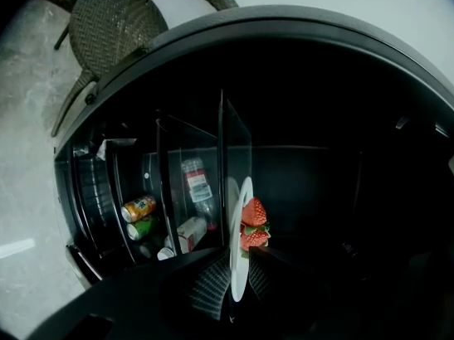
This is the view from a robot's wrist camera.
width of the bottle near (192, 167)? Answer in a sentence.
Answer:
Measured across, the bottle near (192, 167) comes to 6.4 cm.
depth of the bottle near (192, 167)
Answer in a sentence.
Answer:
The camera is separated from the bottle near (192, 167) by 34.5 cm.
